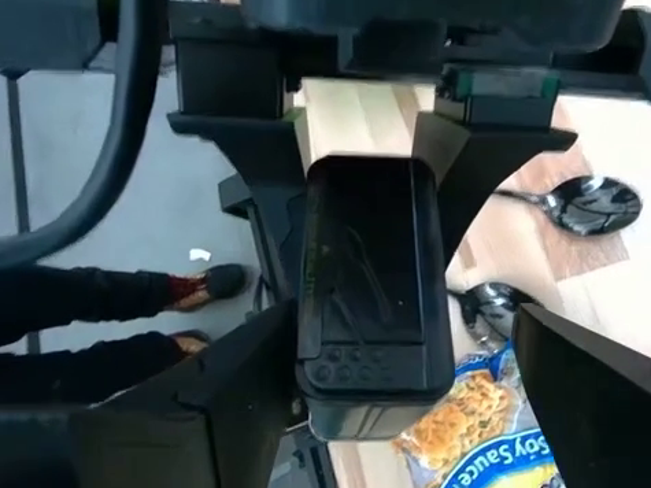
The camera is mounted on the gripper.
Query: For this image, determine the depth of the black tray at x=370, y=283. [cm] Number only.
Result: 9.0
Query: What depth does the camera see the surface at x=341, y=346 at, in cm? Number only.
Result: 8.4
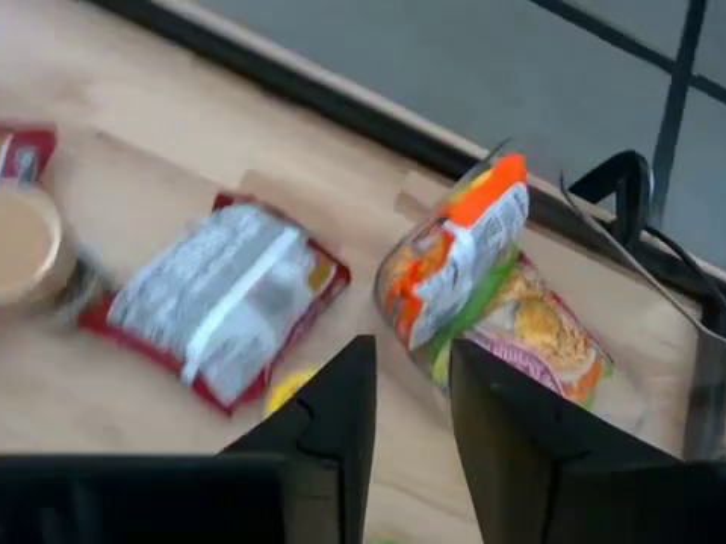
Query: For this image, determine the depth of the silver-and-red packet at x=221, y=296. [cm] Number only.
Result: 30.0
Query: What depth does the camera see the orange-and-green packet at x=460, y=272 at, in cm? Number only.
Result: 27.6
